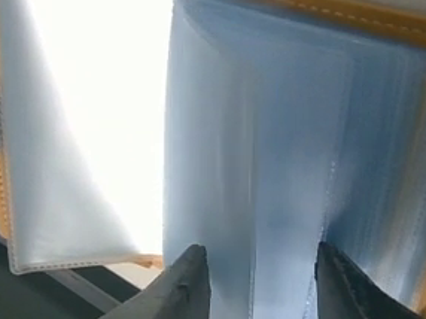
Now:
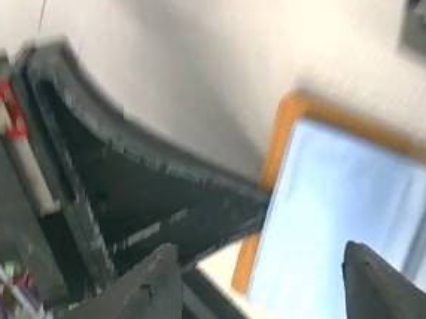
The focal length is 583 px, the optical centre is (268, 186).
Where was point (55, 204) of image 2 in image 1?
out of view
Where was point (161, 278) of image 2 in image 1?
on the gripper
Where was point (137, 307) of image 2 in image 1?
on the gripper
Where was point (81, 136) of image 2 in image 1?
out of view
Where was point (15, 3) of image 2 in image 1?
out of view
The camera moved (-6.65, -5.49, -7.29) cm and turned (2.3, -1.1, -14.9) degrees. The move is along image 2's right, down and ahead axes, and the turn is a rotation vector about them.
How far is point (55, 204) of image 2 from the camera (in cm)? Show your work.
Match in image 1: out of view, so can't triangulate
Depth by eye ≈ 21.3 cm
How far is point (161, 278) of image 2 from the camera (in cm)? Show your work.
Match in image 1: it moves with the camera, so can't triangulate
Depth by eye ≈ 11.9 cm
